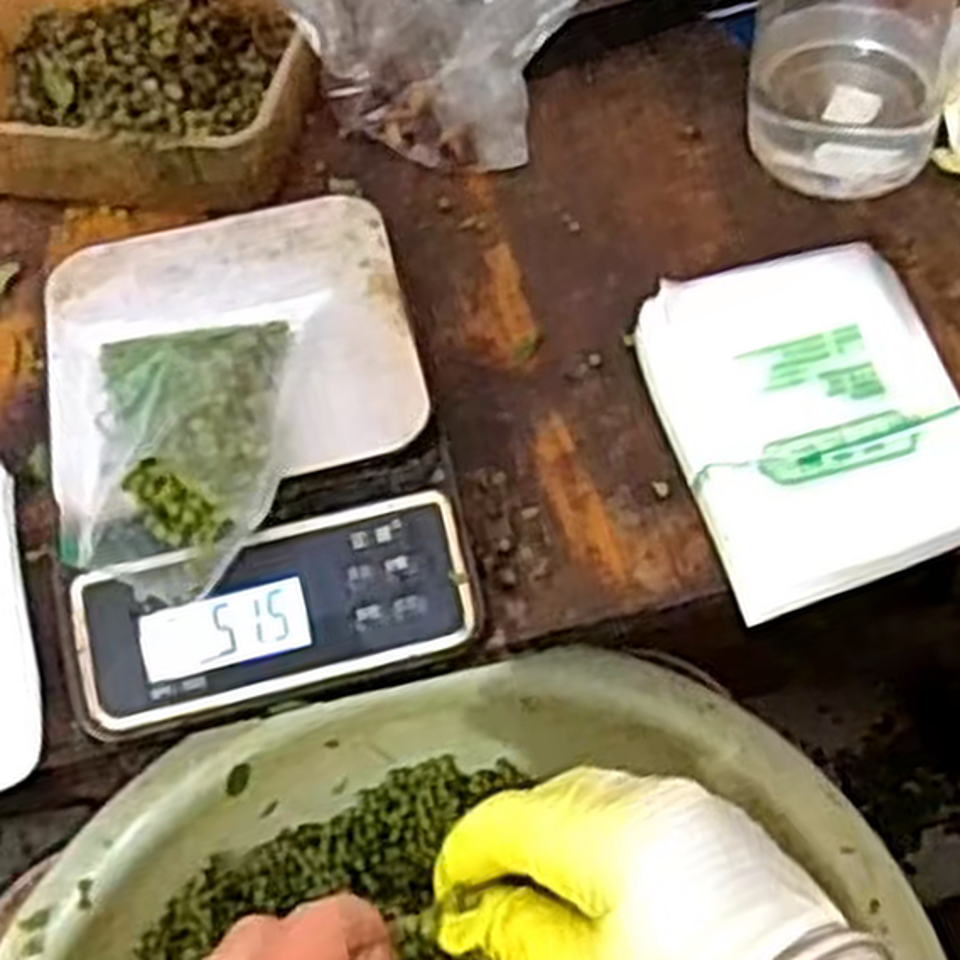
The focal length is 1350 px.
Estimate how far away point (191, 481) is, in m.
0.476
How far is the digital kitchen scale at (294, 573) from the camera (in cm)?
54.5
